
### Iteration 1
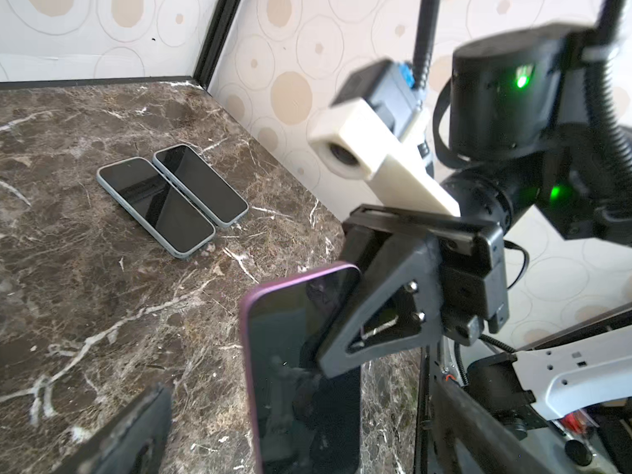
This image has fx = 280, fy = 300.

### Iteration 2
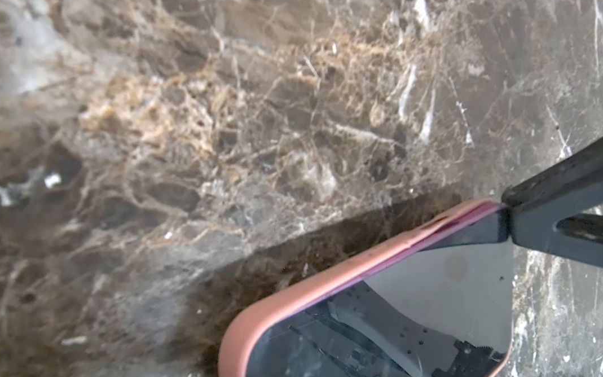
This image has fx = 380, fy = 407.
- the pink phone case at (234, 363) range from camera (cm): 8.8
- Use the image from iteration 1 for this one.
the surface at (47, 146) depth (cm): 32.5
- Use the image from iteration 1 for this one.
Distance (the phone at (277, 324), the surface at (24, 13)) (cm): 51.1
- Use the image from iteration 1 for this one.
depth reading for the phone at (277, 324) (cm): 13.2
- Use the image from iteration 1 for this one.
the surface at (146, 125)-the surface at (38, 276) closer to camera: surface at (38, 276)
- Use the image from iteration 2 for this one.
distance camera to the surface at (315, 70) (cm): 12.9
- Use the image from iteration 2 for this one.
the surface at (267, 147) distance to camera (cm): 11.3
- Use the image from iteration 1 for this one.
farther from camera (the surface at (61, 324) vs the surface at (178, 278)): surface at (178, 278)
